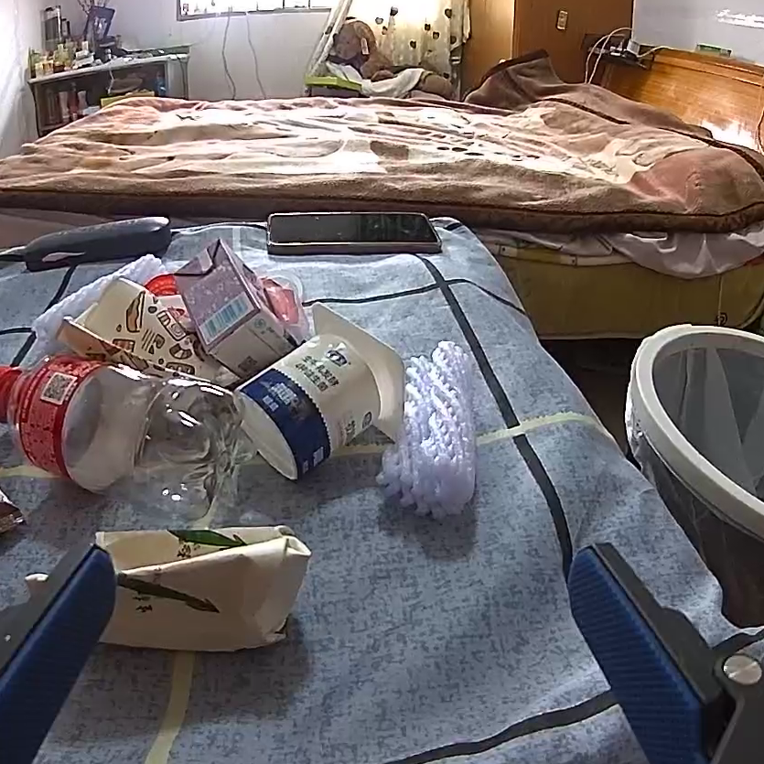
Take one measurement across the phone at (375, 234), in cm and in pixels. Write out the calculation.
Real span ≈ 16.0 cm
Endpoints: (267, 234), (437, 234)
Span in the image = 437 − 267 = 170 px
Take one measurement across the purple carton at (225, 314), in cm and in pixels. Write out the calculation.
Real span ≈ 4.1 cm
Endpoints: (195, 333), (261, 292)
Span in the image = √((261 − 195)² + (333 − 292)²) = 78 px
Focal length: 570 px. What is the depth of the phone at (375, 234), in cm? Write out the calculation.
Distance = focal length × real span / span in the image = 570 × 16.0 / 170 = 53.6 cm
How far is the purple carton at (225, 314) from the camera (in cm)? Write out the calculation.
Distance = focal length × real span / span in the image = 570 × 4.1 / 78 = 30.0 cm
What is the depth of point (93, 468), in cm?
23.5
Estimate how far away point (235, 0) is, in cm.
233.4
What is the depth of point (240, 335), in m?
0.286
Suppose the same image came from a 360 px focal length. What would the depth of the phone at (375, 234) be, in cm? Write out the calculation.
Distance = focal length × real span / span in the image = 360 × 16.0 / 170 = 33.9 cm
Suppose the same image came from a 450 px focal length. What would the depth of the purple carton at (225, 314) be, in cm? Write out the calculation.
Distance = focal length × real span / span in the image = 450 × 4.1 / 78 = 23.7 cm
